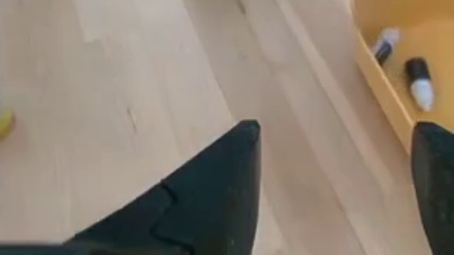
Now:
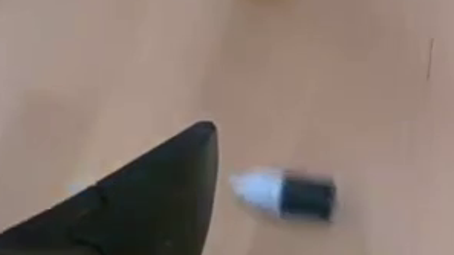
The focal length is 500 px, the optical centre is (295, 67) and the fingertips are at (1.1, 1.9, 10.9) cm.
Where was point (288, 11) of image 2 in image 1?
[24, 140]
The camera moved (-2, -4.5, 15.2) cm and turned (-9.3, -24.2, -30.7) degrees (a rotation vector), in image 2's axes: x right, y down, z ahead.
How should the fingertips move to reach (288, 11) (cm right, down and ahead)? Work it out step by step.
Same point in image 1: (24, 140)
Lens distortion: small
Without the rotation = (24, 140) rotated by (9.3, 24.2, 30.7) degrees = (269, -22)
Disparity in y = -22 − 11 = -33 px
Pixels from centre = -22 − 67 = -89 px
Depth = (focal length × move down − pixels from centre × move ahead) ÷ disparity = (500 × (-4.5) − (-89) × 15.2) ÷ (-33) = (-2250 − (-1352.8)) ÷ (-33) = -897.2 ÷ (-33) = 27.2 cm
Right of the camera = (x − centre x) × depth ÷ focal length = (288 − 295) × 27.2 ÷ 500 = -0.4 cm
Down from the camera = (y − centre y) × depth ÷ focal length = (11 − 67) × 27.2 ÷ 500 = -3.0 cm
From the fingertips = (right, down, depth) − fingertips = (-0.4, -3.0, 27.2) − (1.1, 1.9, 10.9) = (-1.5, -4.9, 16.3) cm
Between the fingers? no
